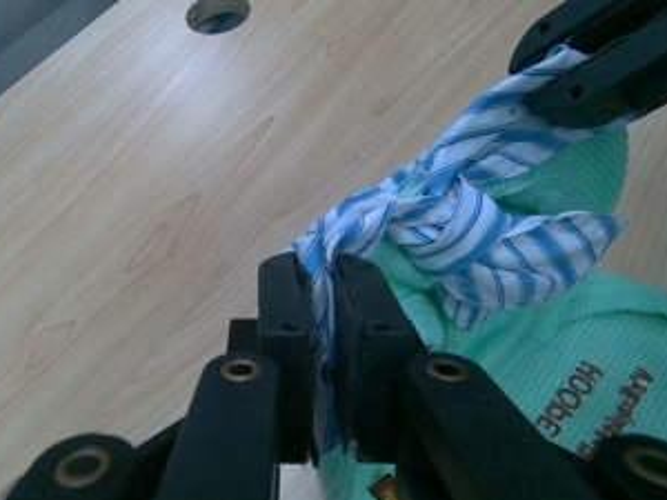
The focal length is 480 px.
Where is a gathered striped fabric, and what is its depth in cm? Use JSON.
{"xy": [501, 261], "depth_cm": 10.6}
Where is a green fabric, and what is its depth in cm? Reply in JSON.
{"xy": [610, 361], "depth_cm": 19.2}
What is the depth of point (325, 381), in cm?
9.3
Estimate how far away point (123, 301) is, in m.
0.256
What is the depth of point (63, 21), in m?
1.265
